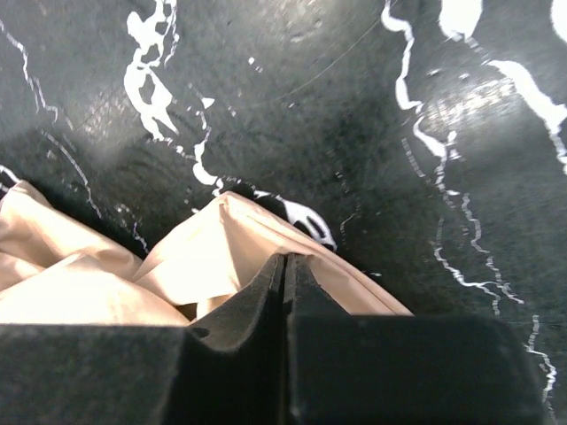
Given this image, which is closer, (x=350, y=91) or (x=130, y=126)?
(x=350, y=91)

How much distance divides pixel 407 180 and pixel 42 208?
15.5 centimetres

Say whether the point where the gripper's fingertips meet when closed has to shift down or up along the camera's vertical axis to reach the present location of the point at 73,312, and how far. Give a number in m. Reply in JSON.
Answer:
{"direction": "down", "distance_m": 0.021}

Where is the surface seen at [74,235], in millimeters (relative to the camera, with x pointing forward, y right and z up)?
(172, -91, -10)

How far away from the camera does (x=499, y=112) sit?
116mm

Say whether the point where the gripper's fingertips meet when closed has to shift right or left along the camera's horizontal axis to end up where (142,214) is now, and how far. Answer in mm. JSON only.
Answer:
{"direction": "left", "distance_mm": 61}

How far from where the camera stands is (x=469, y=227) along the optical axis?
0.448 feet

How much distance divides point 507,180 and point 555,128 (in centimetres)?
2.1

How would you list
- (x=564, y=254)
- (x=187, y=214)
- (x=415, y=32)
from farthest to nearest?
(x=187, y=214)
(x=564, y=254)
(x=415, y=32)

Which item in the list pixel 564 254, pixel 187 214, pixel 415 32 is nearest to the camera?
pixel 415 32

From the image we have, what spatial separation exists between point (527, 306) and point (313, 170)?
102 millimetres

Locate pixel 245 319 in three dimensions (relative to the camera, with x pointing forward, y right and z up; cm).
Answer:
(8.4, -0.8, -2.3)

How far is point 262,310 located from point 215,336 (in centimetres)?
2.0

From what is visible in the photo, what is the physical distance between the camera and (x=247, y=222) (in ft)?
0.490

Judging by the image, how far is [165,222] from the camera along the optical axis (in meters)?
0.169

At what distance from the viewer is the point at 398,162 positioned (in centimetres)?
13.2

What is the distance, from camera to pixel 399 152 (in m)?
0.130

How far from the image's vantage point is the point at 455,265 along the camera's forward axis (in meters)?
0.145

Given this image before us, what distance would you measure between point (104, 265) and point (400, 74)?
0.142m

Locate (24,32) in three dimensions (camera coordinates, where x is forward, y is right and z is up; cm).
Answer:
(14.2, -9.2, 6.4)

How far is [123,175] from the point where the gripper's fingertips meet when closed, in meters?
0.076

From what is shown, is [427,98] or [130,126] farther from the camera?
[130,126]

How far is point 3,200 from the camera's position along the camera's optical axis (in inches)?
7.00

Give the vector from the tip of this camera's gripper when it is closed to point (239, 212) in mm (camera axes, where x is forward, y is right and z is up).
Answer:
(0, -17, 19)

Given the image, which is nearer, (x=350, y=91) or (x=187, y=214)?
(x=350, y=91)

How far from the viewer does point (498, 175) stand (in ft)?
0.411

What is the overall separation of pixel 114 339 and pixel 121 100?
13.2 centimetres
